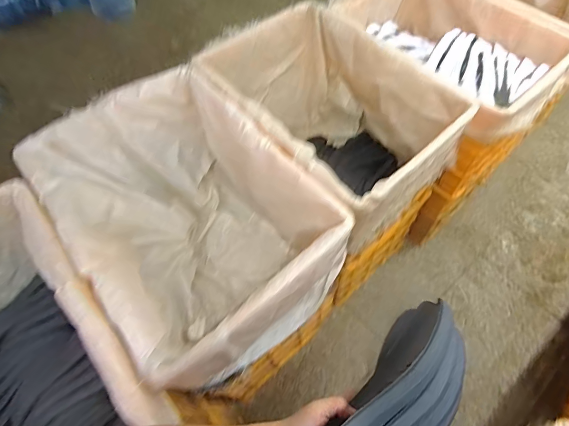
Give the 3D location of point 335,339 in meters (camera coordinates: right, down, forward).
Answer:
(0.207, 0.505, 1.375)

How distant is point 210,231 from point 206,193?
0.407 ft

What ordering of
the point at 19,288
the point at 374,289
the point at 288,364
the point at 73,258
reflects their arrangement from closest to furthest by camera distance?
the point at 73,258 < the point at 19,288 < the point at 288,364 < the point at 374,289

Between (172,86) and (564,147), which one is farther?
(564,147)

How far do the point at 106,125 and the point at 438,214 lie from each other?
1.126 meters

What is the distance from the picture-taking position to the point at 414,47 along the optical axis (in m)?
1.231

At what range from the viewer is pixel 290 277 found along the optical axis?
0.658m

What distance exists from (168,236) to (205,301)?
210mm

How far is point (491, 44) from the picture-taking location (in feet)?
3.671

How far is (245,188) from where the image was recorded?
3.590 feet

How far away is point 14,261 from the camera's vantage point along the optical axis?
0.920 m

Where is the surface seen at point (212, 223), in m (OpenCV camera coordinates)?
(-0.218, 0.033, 1.113)

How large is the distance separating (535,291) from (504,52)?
38.61 inches

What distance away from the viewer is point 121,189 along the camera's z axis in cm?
86.9

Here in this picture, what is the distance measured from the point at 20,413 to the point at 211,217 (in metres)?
0.623

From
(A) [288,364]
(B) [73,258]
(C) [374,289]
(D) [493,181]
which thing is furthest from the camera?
(D) [493,181]

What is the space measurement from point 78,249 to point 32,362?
413 millimetres

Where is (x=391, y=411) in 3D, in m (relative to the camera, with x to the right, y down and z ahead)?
(0.109, 0.202, 0.345)

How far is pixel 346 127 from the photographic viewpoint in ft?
4.176

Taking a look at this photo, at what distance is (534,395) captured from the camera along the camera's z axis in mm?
1208

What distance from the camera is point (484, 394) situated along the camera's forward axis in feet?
3.979

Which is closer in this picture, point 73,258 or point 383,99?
point 73,258
